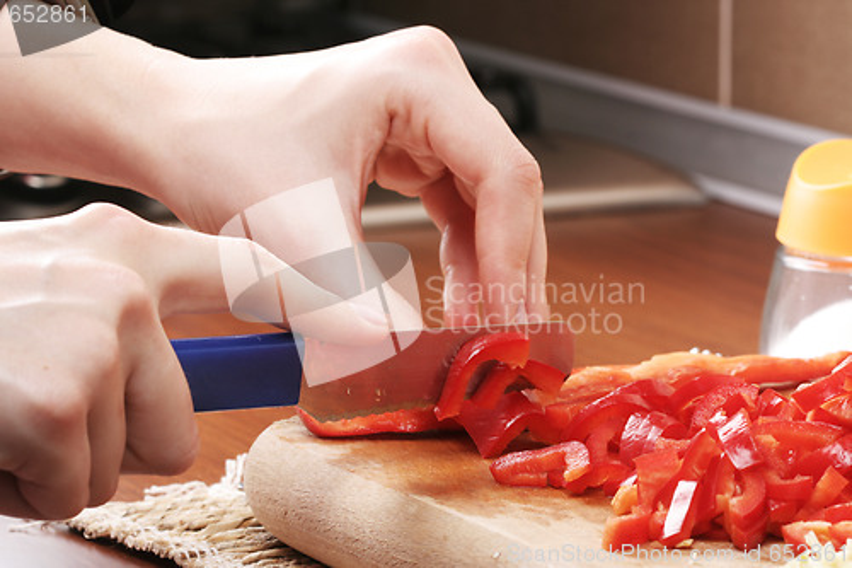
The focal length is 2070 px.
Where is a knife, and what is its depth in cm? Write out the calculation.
Pixel: (353, 391)
Endpoints: (189, 381), (571, 353)
Size in pixels = √((571 − 189)² + (381 − 353)²) = 383 px
Physical size ≈ 14.4 cm
Distance = focal length × physical size ÷ size in pixels = 2070 × 14.4 ÷ 383 = 77.8 cm
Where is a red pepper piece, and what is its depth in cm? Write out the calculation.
Pixel: (377, 423)
Endpoints: (305, 425), (454, 422)
Size in pixels = √((454 − 305)² + (425 − 422)²) = 149 px
Physical size ≈ 5.9 cm
Distance = focal length × physical size ÷ size in pixels = 2070 × 5.9 ÷ 149 = 82.0 cm
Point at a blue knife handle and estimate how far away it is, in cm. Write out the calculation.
Pixel: (241, 370)
Endpoints: (181, 365), (300, 372)
Size in pixels = √((300 − 181)² + (372 − 365)²) = 119 px
Physical size ≈ 4.4 cm
Distance = focal length × physical size ÷ size in pixels = 2070 × 4.4 ÷ 119 = 76.5 cm
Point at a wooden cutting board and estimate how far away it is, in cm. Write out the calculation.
Pixel: (435, 505)
Endpoints: (246, 475), (782, 562)
Size in pixels = √((782 − 246)² + (562 − 475)²) = 543 px
Physical size ≈ 20.2 cm
Distance = focal length × physical size ÷ size in pixels = 2070 × 20.2 ÷ 543 = 77.0 cm
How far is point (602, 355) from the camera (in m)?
1.007
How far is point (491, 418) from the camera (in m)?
0.810
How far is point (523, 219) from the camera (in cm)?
84.3
